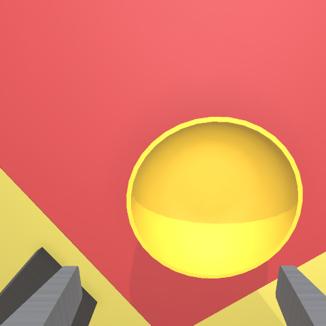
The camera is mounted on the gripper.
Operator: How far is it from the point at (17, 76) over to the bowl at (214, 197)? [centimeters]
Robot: Roughly 17.1 centimeters in a straight line.
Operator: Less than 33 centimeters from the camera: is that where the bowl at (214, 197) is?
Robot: Yes
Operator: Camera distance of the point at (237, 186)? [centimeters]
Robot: 20.9 centimeters.
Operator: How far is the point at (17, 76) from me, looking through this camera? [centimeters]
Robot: The point at (17, 76) sits about 20.1 centimeters away.
